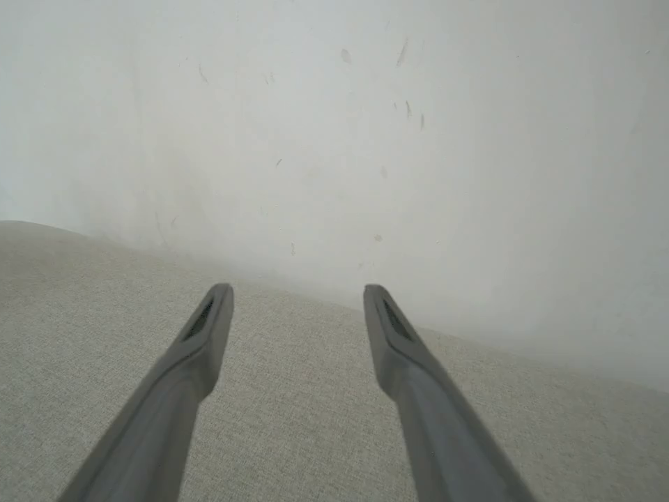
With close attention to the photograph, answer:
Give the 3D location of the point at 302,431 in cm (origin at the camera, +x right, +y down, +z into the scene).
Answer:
(-2.1, 11.7, 22.2)

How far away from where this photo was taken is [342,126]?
0.423m

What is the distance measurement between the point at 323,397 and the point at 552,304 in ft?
1.065

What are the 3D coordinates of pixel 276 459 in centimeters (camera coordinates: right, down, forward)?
(-3.5, 12.4, 20.1)

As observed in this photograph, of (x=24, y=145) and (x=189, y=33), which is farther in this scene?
(x=24, y=145)

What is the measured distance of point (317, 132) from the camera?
0.436 meters

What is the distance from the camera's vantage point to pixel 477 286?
0.453 metres

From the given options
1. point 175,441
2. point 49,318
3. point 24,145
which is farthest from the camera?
point 24,145

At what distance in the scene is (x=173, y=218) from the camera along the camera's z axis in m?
0.573

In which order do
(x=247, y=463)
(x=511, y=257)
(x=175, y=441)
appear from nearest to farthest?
(x=175, y=441), (x=247, y=463), (x=511, y=257)

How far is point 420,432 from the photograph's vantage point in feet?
0.217

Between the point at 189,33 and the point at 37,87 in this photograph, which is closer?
the point at 189,33

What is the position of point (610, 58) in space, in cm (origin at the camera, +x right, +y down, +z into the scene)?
(25.1, -17.6, 32.7)

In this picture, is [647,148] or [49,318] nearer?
[49,318]

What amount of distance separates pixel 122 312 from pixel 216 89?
12.48 inches

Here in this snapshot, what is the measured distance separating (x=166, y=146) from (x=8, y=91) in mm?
388

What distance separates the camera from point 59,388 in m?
0.218

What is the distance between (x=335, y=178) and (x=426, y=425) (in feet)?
1.340

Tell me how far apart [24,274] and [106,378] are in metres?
0.226

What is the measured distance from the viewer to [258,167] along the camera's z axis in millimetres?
483

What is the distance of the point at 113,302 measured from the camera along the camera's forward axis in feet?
1.043

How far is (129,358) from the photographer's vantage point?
0.830 feet

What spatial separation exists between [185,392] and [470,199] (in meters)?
0.400
